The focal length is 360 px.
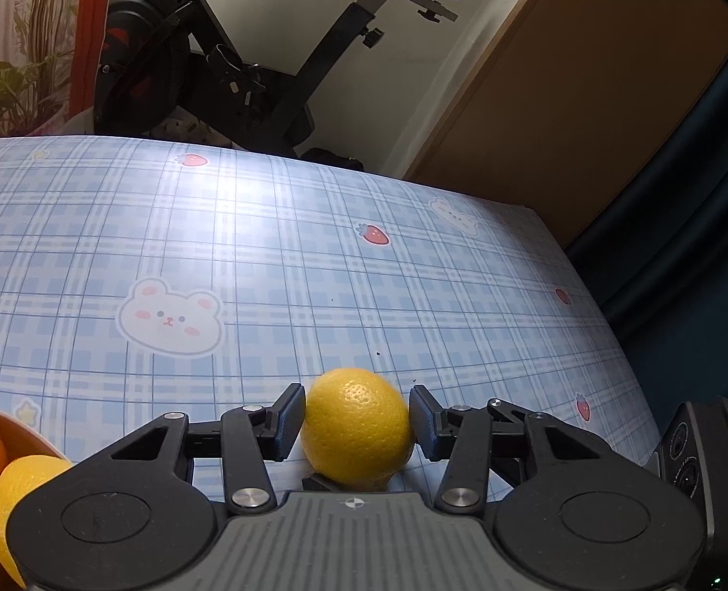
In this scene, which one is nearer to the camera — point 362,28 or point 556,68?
point 556,68

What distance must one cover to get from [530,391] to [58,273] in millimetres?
374

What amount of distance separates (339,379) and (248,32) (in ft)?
3.86

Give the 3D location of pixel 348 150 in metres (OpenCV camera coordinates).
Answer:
(-0.050, -0.501, 1.162)

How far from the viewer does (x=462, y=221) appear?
40.2 centimetres

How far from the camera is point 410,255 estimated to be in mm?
318

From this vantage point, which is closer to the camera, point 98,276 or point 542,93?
point 98,276

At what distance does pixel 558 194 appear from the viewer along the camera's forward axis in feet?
1.72

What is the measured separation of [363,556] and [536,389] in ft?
0.95

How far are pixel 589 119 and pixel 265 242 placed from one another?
504mm

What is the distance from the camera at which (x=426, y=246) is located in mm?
339

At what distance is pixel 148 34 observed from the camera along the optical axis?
61.2 cm

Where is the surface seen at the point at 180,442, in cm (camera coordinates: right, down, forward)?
(-4.6, 3.7, 7.5)

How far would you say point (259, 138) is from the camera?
0.85 m

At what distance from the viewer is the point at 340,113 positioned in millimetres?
1066

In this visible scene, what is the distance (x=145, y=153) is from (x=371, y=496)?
330mm

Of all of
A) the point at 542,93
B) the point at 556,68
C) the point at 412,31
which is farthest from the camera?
the point at 412,31

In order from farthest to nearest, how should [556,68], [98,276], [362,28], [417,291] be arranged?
[362,28] → [556,68] → [417,291] → [98,276]

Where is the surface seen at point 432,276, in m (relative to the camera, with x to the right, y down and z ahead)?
(0.061, -0.017, 0.315)

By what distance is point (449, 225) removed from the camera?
0.38 meters

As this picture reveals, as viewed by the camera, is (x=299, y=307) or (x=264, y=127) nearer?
(x=299, y=307)

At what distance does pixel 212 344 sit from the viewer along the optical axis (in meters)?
0.19

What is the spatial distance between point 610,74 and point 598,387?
0.44 m
